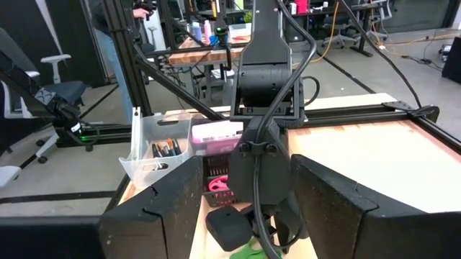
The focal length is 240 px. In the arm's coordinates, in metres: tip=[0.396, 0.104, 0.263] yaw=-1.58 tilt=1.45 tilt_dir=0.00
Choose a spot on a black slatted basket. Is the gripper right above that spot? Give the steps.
Black slatted basket: at (221, 198)
Going straight down, the gripper lands: below the image
Error right in the image ~ -0.059 m
Error up in the image ~ 0.227 m
Image right, in the arm's axes = (cos(yaw), sin(yaw)) = (cos(-1.58), sin(-1.58)) = (-0.009, -1.000)
Image up, in the arm's axes = (-sin(yaw), cos(yaw)) = (1.000, -0.009)
Move = error right * image right + error up * image up = -0.059 * (-0.009, -1.000) + 0.227 * (1.000, -0.009) = (0.228, 0.057) m
New position = tip + move = (0.396, 0.104) + (0.228, 0.057) = (0.624, 0.161) m
Length of the move = sqrt(0.228**2 + 0.057**2) = 0.235 m
Lined up (within 0.02 m)? 0.235 >= 0.02, so no
